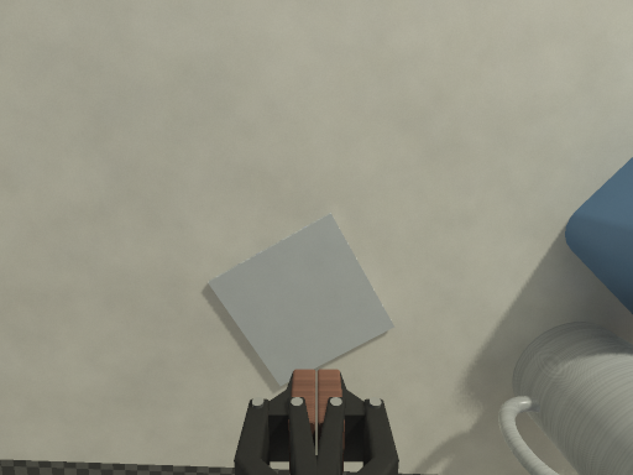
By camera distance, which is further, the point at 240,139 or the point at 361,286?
the point at 361,286

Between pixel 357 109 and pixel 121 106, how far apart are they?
14.3cm

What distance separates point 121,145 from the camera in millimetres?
216

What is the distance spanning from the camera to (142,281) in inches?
9.40

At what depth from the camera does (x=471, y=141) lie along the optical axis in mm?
225

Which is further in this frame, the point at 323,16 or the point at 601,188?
the point at 601,188

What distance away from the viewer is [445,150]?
8.88 inches

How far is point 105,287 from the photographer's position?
239mm

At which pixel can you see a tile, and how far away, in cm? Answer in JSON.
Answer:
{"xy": [303, 299], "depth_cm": 24.3}

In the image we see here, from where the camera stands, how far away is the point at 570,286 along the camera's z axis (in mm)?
254

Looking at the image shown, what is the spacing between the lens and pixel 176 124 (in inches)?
8.44

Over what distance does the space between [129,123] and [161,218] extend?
0.198ft

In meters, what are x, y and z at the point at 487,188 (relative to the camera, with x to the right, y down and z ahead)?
(0.114, -0.033, 0.233)

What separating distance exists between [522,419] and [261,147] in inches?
11.52

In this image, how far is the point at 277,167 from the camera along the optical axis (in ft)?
0.734

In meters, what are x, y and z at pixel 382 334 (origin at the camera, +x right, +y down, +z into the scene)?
(0.049, 0.071, 0.257)

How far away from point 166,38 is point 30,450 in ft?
1.036
